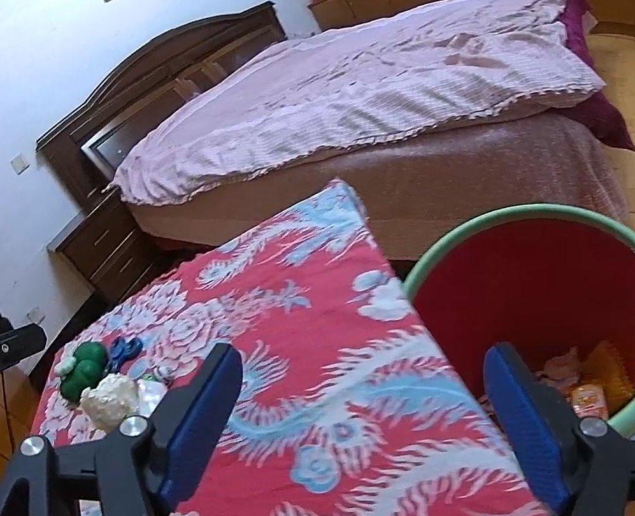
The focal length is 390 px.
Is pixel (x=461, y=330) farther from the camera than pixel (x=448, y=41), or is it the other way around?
pixel (x=448, y=41)
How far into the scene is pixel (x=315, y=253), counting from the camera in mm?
410
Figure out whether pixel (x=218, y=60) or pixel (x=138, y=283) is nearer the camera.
pixel (x=138, y=283)
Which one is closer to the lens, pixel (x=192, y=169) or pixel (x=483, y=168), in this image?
pixel (x=483, y=168)
